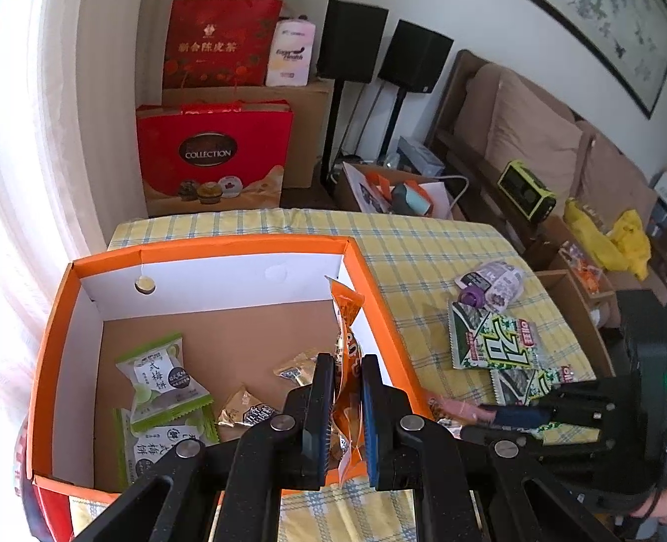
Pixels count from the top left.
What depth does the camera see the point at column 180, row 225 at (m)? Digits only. 0.337
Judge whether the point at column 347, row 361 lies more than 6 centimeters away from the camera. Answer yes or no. Yes
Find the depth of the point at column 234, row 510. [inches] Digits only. 1.8
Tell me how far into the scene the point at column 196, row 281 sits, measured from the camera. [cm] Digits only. 24.4
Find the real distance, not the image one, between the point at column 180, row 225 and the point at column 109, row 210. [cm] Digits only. 12.1
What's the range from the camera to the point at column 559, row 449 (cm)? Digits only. 11.9
